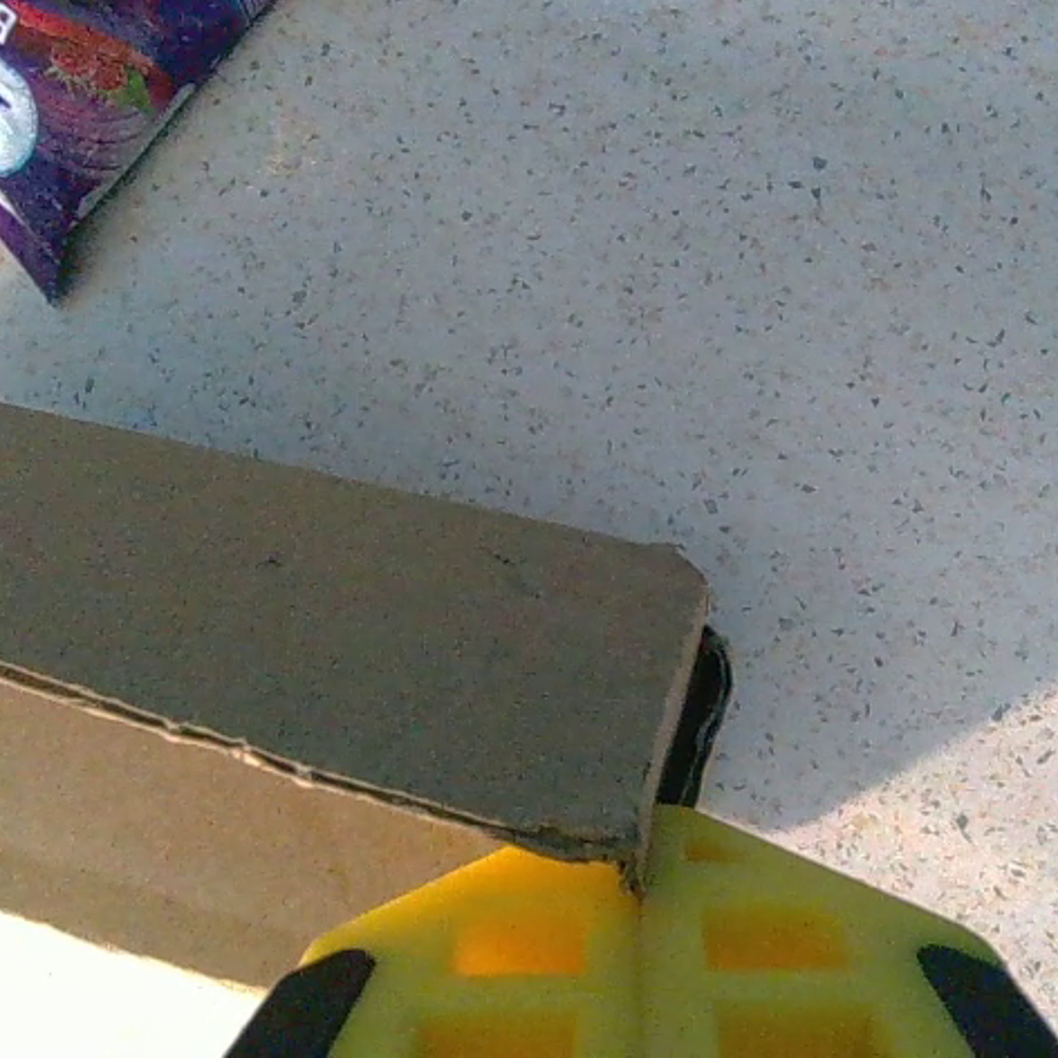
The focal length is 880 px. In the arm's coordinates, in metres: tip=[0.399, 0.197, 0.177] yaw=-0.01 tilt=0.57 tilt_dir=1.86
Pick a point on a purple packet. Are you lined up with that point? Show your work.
Purple packet: pixel (45, 84)
Where the gripper would land: (745, 695)
Error right in the image ≈ -0.214 m
Error up in the image ≈ 0.193 m
Image right, in the arm's axes = (cos(yaw), sin(yaw)) = (cos(-0.01), sin(-0.01)) = (1.000, -0.010)
Image up, in the arm's axes = (-sin(yaw), cos(yaw)) = (0.010, 1.000)
Move = error right × image right + error up × image up = -0.214 × (1.000, -0.010) + 0.193 × (0.010, 1.000) = (-0.212, 0.195) m
Goal = tip + move = (0.399, 0.197) + (-0.212, 0.195) = (0.187, 0.392) m
Length of the move = √((-0.212)² + 0.195²) = 0.288 m
Lined up (within 0.02 m)? 0.288 ≥ 0.02, so no
